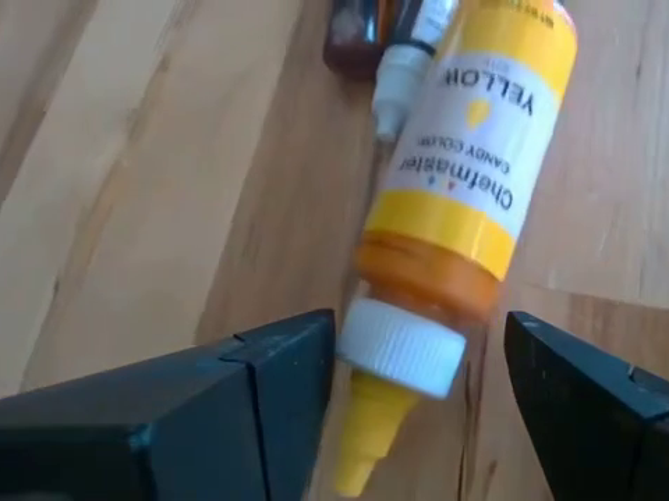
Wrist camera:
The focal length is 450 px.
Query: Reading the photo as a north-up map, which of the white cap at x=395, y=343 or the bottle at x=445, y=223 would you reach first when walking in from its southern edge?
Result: the white cap
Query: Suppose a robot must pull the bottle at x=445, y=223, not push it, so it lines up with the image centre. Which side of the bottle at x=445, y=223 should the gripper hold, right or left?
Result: left
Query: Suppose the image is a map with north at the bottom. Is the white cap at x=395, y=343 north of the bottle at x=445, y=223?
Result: yes
